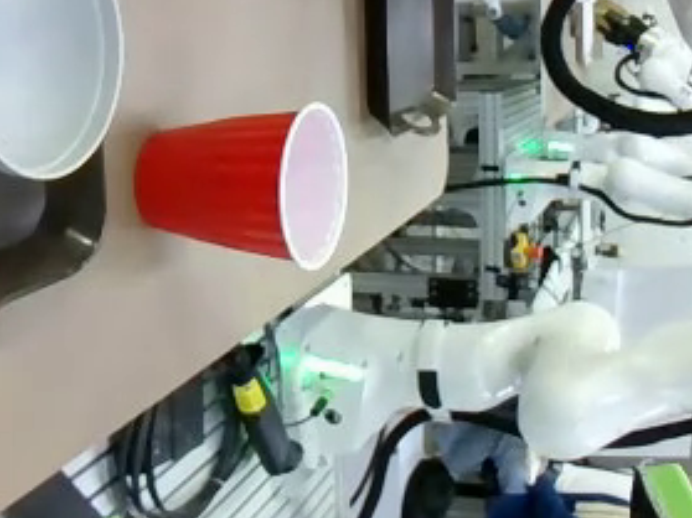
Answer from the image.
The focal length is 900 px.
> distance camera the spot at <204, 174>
50.9 centimeters
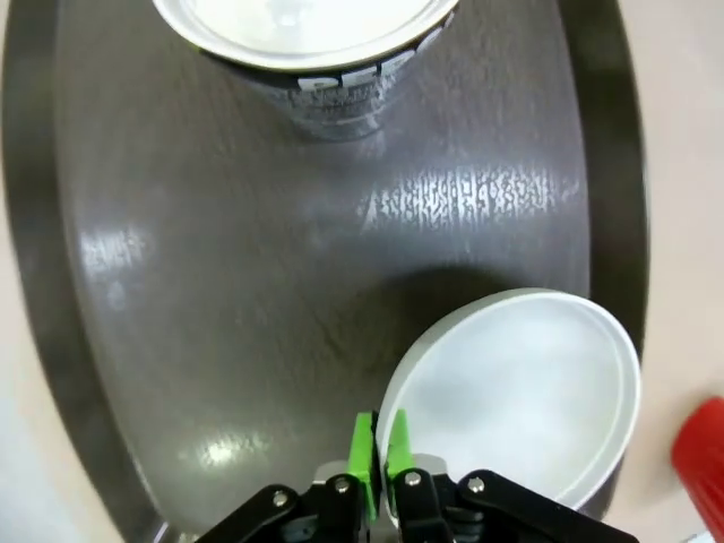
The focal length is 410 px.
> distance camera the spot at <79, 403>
16.8 centimeters
